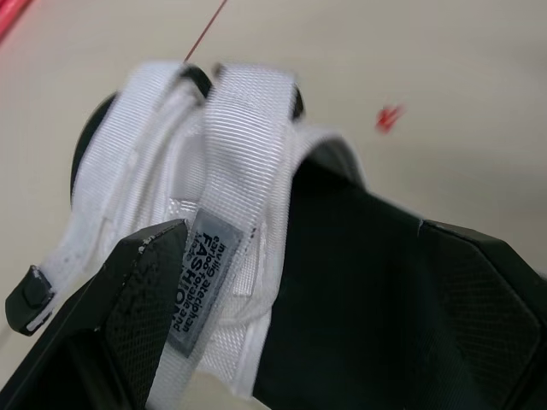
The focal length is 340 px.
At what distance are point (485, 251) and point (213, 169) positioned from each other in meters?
0.07

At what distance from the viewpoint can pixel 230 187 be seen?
0.11 m

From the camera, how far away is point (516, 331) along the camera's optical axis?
6.0 centimetres

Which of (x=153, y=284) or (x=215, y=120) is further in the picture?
(x=215, y=120)

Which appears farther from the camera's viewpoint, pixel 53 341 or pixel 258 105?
pixel 258 105

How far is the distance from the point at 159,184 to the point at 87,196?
29 mm

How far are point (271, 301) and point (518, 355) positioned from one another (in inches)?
2.57

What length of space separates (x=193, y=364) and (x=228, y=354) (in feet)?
0.04

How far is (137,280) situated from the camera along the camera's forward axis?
0.217 feet

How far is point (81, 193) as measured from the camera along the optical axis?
0.416 feet

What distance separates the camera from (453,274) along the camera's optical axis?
3.18 inches

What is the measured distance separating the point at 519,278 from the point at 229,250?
72 millimetres

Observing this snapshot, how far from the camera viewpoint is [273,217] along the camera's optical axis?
10.0 cm

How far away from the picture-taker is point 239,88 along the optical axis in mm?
106

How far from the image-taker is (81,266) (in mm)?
125

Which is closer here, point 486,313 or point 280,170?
point 486,313

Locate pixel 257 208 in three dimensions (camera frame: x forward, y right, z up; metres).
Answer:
(0.103, -0.005, -0.001)

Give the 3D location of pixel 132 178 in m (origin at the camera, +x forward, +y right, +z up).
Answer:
(0.120, -0.051, 0.009)

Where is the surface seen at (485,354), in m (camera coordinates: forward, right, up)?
(0.068, 0.043, -0.031)

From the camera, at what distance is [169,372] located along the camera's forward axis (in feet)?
0.32
